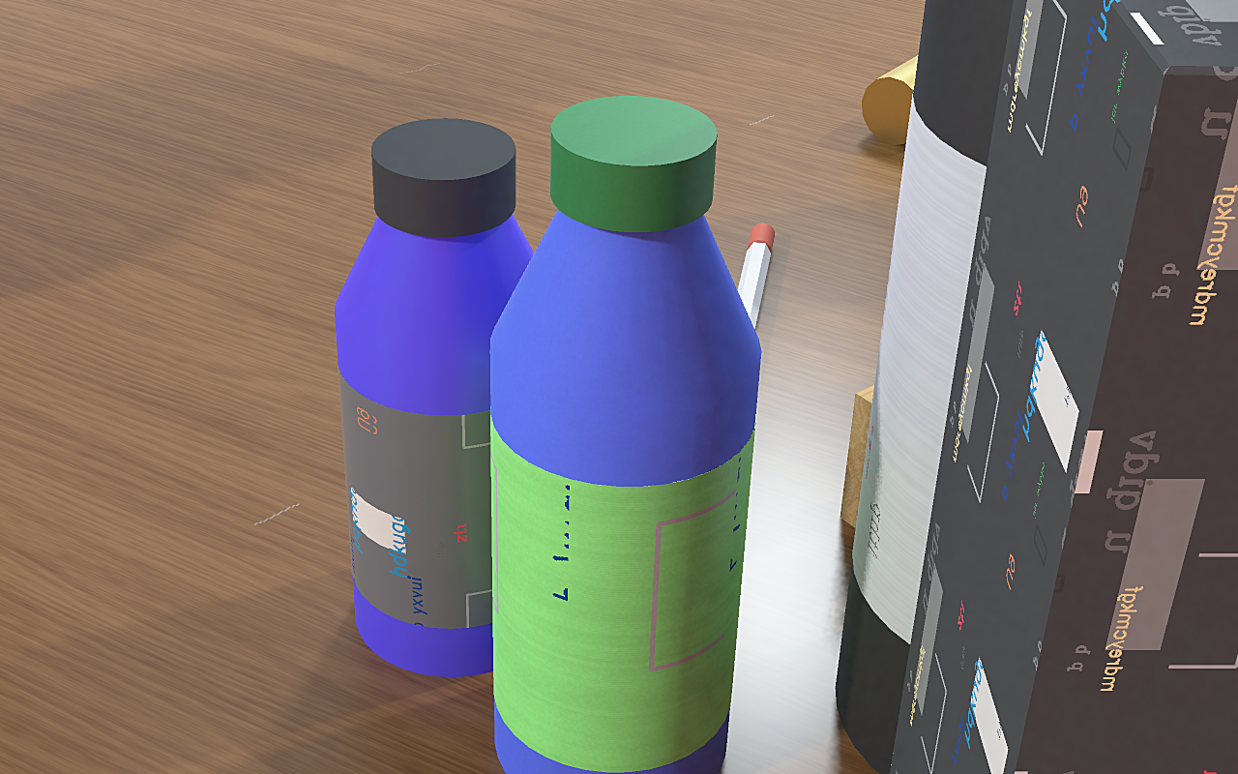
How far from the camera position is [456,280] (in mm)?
360

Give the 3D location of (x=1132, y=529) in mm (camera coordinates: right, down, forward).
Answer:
(71, 20, 240)

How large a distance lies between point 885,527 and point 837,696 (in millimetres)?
62

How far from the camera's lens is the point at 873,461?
363 mm

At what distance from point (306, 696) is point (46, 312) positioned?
7.85 inches

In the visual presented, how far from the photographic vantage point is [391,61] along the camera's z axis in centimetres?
71.9

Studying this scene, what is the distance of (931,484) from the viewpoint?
1.122ft

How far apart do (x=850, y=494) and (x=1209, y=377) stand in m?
0.23

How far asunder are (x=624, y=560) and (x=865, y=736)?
0.292 feet

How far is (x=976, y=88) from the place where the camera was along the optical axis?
0.985 ft

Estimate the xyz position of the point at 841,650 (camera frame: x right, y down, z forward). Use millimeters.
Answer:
(51, 61, 400)

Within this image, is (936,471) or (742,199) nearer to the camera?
(936,471)

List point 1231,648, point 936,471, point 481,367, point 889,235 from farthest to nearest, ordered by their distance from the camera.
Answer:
point 889,235, point 481,367, point 936,471, point 1231,648

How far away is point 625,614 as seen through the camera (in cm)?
34.1

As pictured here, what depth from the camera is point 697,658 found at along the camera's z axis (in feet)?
1.17

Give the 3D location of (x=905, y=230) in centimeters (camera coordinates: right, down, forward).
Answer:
(5.5, -3.0, 33.3)

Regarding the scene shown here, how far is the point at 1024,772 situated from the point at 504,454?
11.9cm

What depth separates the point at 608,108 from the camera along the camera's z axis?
32.1 centimetres

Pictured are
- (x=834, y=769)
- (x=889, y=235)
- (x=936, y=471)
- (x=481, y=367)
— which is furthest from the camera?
(x=889, y=235)

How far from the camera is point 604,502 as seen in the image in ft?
1.07

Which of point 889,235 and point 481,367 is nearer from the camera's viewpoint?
point 481,367

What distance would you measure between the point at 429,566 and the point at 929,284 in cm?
13.4
